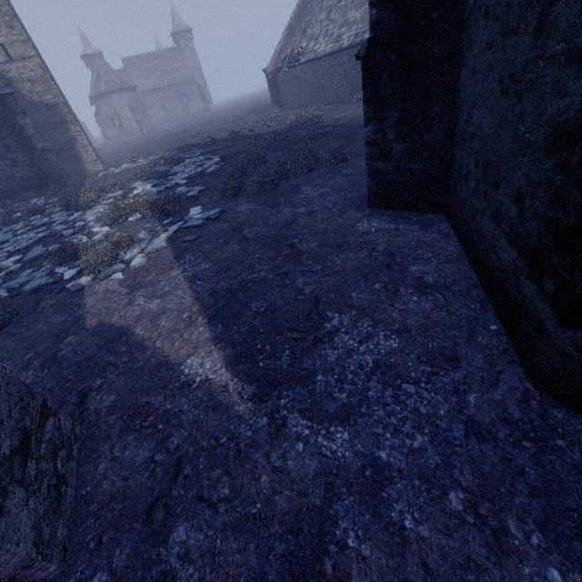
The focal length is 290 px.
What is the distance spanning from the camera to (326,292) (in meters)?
3.57

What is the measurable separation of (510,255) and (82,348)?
15.9ft

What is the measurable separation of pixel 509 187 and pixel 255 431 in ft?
9.13

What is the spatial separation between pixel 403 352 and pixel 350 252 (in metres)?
1.92

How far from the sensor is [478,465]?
1822 mm

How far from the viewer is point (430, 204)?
14.6 feet

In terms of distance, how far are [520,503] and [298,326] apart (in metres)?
2.13

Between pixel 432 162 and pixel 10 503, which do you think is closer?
pixel 10 503

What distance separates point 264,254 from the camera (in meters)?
4.75

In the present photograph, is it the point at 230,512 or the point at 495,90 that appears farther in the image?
the point at 495,90

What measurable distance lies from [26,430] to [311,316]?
8.40 feet

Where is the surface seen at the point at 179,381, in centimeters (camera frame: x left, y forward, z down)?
(113, 296, 92)

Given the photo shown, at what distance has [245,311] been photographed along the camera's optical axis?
11.9ft

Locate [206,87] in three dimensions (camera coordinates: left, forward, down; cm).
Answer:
(2013, 6962, -4863)

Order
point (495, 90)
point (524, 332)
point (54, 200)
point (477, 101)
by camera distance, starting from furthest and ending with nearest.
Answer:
point (54, 200), point (477, 101), point (495, 90), point (524, 332)

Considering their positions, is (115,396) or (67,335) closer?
(115,396)

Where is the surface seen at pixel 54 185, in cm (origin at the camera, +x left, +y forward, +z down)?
(1459, 1792, -647)

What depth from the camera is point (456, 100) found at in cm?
346

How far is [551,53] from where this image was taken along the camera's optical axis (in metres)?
1.67

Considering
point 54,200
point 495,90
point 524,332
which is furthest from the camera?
point 54,200

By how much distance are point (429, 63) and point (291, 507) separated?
4.75 metres

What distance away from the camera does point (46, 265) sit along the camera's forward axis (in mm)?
6324

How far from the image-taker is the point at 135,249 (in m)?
6.04
